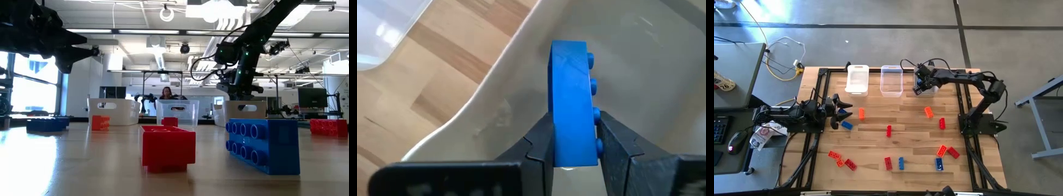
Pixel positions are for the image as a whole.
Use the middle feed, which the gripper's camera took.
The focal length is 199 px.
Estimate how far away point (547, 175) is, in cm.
7.5
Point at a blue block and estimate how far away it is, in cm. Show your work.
Location: (572, 116)
Opposite edges: (565, 41), (575, 166)
Apparent span = sqrt((575 - 565)**2 + (166 - 41)**2) = 125 px
Physical span ~ 6.4 cm
Distance = focal length * physical span / apparent span = 199 * 6.4 / 125 = 10.2 cm
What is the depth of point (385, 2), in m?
0.150
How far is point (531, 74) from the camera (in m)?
0.156
